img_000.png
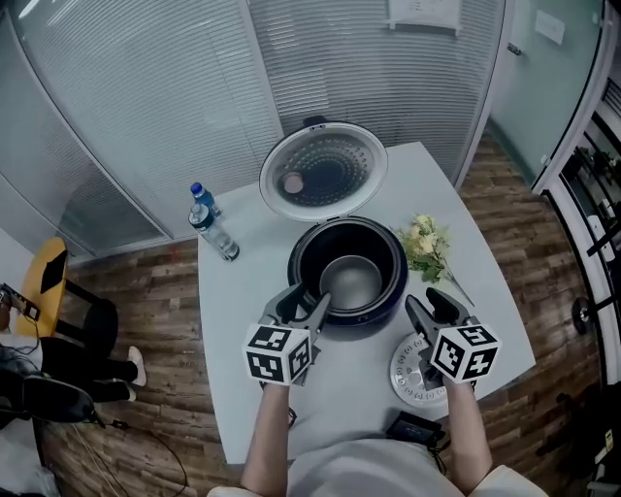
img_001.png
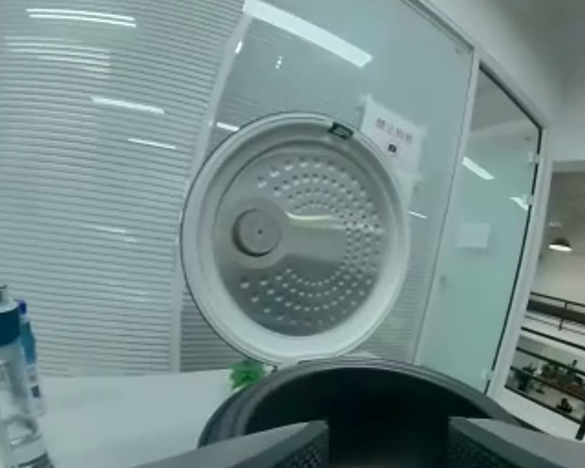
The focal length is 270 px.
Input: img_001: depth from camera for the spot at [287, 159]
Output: About 29.1 cm
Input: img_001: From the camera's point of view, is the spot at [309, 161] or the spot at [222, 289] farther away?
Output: The spot at [309, 161]
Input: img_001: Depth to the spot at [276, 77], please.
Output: About 99.2 cm
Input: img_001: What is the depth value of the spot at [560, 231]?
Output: About 337.4 cm
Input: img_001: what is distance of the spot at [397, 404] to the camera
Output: About 25.0 cm
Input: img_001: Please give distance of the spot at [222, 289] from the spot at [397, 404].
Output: About 22.0 cm
